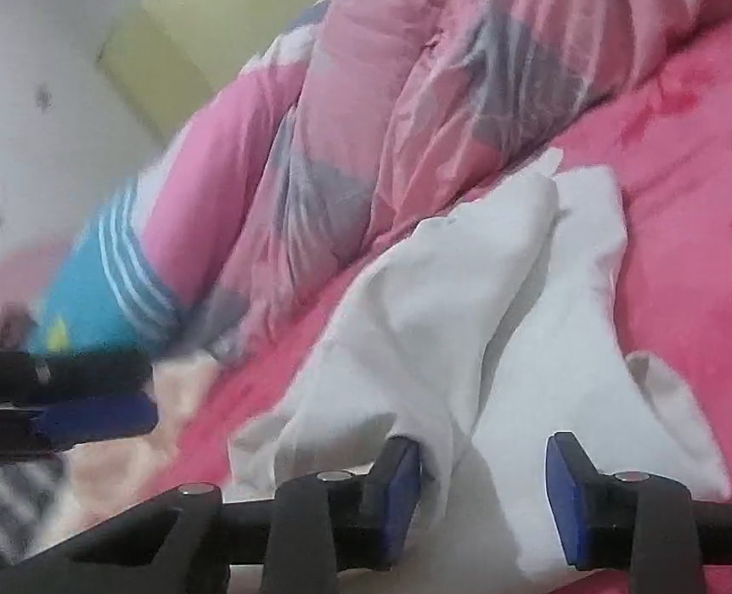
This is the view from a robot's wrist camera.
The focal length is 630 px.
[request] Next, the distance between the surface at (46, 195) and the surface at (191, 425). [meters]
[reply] ~1.482m
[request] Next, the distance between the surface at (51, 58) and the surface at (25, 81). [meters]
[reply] ~0.231m
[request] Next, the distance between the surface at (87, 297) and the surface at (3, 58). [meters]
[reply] ~1.720m
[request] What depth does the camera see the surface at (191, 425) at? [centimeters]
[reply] I'd estimate 77.8cm.
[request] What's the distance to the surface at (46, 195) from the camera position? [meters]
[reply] Depth: 1.894m.
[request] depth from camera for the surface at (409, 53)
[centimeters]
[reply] 78.3cm or so.
